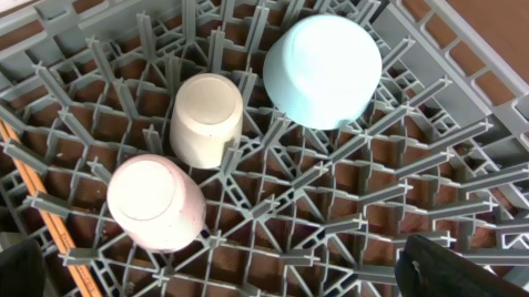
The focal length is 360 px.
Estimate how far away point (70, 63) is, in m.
0.407
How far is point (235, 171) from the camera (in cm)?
38.0
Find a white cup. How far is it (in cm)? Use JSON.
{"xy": [155, 196], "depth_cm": 25.3}
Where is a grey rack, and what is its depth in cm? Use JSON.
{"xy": [434, 169], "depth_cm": 39.0}
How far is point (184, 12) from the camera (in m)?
0.388
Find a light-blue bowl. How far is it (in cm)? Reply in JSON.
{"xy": [323, 60], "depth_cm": 33.7}
